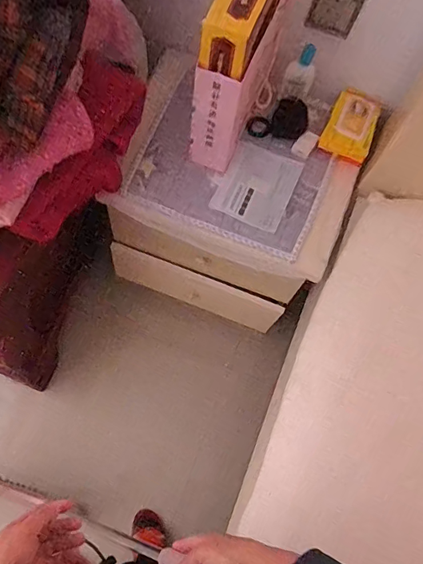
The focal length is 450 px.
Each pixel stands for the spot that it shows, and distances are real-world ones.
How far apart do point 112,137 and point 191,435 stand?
0.911m

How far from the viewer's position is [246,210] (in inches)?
37.50

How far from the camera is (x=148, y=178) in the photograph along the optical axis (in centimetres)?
94.9

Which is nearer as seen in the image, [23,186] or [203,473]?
[23,186]

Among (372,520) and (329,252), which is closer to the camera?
(372,520)

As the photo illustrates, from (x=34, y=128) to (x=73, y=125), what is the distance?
74 millimetres

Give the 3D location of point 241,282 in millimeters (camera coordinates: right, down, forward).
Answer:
(65, 8, 1034)

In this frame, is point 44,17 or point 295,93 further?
point 295,93

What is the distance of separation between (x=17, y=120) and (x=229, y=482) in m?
1.042

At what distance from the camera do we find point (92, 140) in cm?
79.3

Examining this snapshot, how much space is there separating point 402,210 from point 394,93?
0.248 metres

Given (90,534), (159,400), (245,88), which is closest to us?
(245,88)

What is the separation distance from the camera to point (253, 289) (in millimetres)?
1029

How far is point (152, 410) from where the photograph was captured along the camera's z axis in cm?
143.7

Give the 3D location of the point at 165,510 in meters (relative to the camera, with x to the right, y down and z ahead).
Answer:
(-0.143, 0.720, 1.306)

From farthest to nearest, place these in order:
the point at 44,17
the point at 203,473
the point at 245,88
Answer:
the point at 203,473 > the point at 245,88 > the point at 44,17

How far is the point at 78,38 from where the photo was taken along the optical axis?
28.18 inches

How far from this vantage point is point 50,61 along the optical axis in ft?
2.228

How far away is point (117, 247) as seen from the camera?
1165 mm

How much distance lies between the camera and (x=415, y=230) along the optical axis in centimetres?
96.0

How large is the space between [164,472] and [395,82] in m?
1.185

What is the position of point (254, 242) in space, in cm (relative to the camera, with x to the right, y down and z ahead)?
(8.3, -7.4, 93.9)

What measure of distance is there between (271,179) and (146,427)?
0.893 metres
